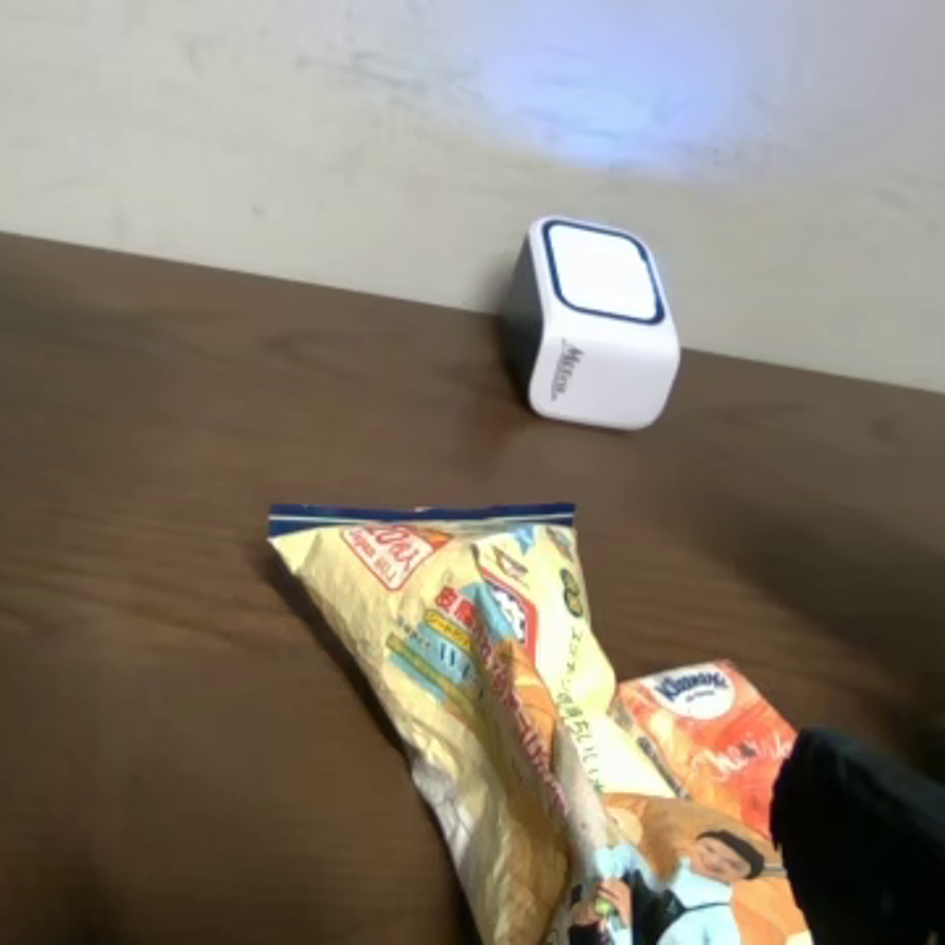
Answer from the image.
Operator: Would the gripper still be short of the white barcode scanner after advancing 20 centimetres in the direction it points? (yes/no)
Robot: Yes
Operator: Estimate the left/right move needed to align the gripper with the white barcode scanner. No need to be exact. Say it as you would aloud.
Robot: Right by thirteen centimetres
